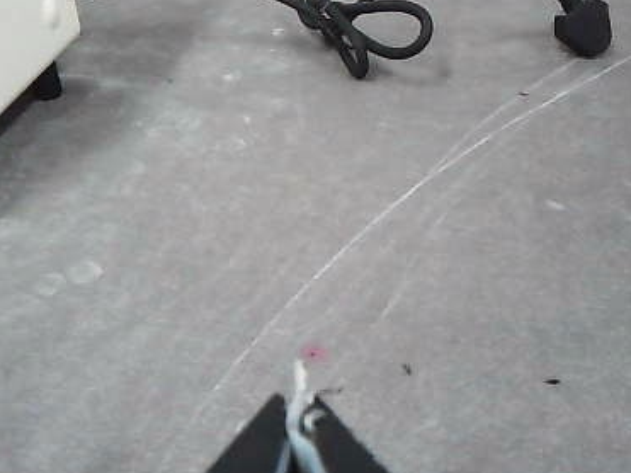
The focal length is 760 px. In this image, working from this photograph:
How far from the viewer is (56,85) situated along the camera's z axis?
0.479 m

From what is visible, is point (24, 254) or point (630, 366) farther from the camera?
point (24, 254)

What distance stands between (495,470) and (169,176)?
23.1 cm

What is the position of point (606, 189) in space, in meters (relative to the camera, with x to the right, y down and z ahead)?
(0.143, -0.023, 0.382)

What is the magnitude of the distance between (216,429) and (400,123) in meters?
0.240

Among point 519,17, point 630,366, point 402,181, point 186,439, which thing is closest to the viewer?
point 186,439

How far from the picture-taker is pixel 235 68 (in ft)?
1.684

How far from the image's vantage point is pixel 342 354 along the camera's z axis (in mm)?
293

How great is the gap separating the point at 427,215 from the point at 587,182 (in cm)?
8.6

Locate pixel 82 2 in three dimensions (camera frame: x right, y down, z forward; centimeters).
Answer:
(-18.7, -18.7, 62.0)

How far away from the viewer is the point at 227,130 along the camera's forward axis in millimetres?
443

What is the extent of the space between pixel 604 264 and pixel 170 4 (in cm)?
41.7

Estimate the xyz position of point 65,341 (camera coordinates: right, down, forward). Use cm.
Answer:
(-9.9, 4.2, 30.1)

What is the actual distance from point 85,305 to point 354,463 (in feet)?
0.792

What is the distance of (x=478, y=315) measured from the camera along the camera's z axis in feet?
1.016

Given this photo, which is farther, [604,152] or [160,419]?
[604,152]

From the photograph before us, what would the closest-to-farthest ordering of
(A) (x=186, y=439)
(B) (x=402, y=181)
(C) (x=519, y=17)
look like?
(A) (x=186, y=439), (B) (x=402, y=181), (C) (x=519, y=17)

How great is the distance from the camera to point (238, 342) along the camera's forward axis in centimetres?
29.9

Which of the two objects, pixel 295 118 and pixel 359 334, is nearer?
pixel 359 334

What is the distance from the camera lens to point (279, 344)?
0.978 feet

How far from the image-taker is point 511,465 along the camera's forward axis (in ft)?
0.820

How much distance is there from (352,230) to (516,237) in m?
0.074

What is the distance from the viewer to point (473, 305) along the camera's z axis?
315 mm
